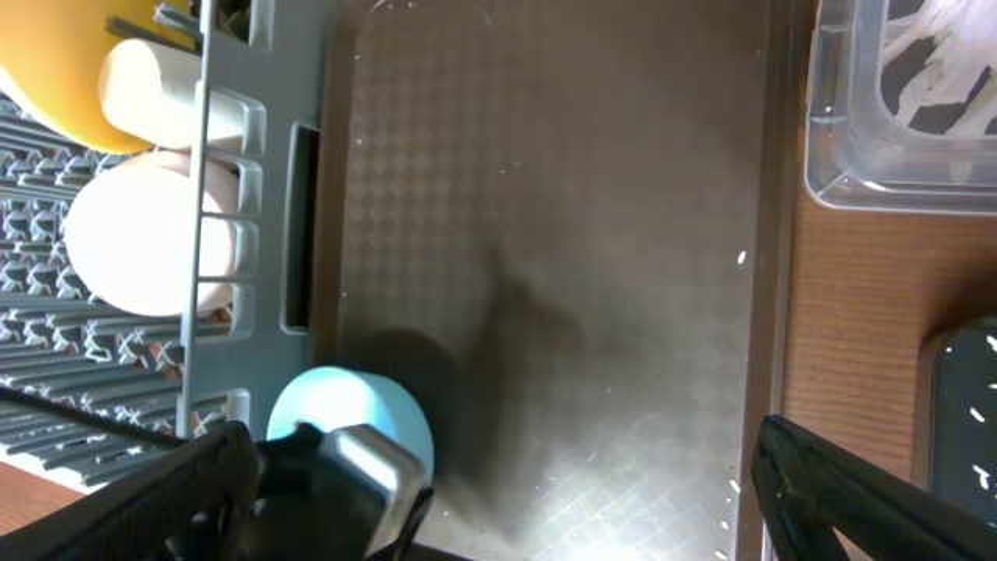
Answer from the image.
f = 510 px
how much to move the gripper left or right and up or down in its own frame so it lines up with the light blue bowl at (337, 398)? 10.0 centimeters left and 13.0 centimeters down
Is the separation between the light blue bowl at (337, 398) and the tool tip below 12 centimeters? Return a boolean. false
